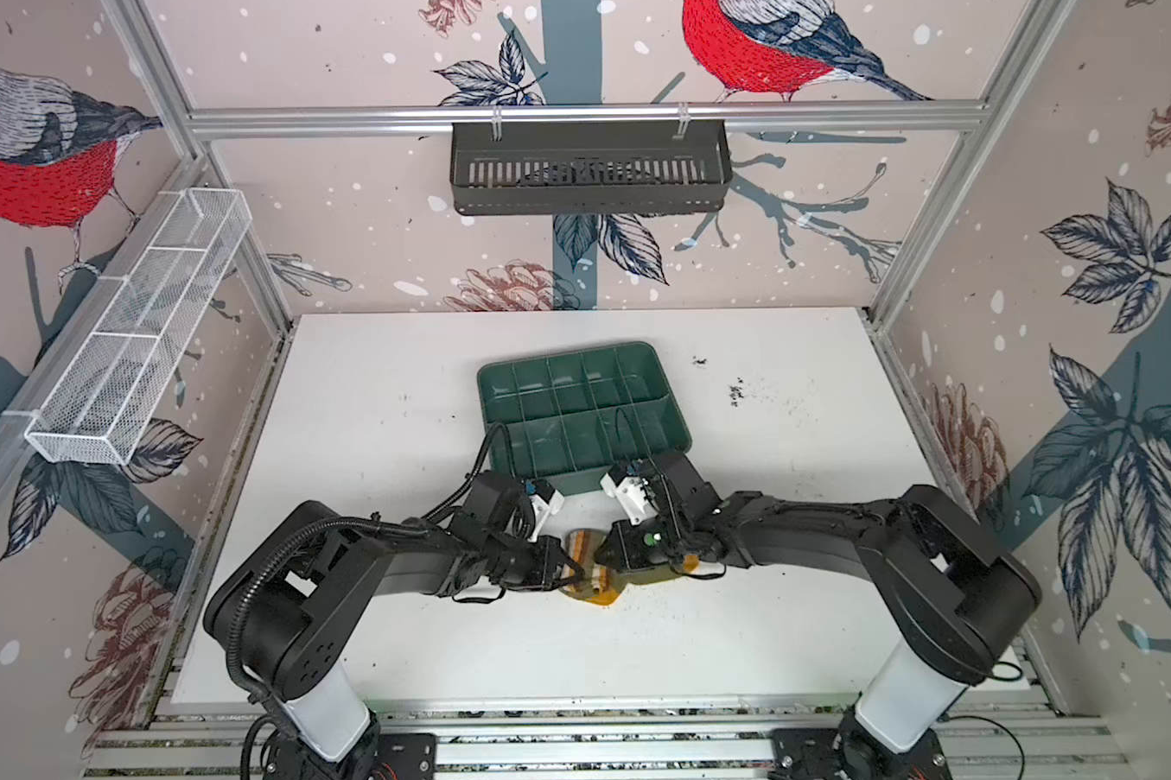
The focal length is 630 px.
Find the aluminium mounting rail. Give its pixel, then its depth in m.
(1011, 754), 0.678 m
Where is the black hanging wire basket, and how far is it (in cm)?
(495, 168), 95.2 cm
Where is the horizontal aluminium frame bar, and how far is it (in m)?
(873, 117), 0.932 m
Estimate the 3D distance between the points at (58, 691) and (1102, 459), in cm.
126.2
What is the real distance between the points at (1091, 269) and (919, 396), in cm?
42.2
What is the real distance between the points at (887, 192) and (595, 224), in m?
0.50
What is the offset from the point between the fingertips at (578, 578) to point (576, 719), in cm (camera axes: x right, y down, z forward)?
-0.6, 15.3, -8.0
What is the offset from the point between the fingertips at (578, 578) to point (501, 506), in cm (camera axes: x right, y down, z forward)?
-9.9, -12.6, -11.6
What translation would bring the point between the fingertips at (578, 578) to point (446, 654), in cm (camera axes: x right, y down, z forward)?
-17.7, 8.3, -5.2
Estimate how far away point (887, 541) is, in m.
0.49
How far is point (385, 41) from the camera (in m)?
0.88
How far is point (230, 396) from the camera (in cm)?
115.0
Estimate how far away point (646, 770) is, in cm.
75.3
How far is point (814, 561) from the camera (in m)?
0.58
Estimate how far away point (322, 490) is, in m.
1.00
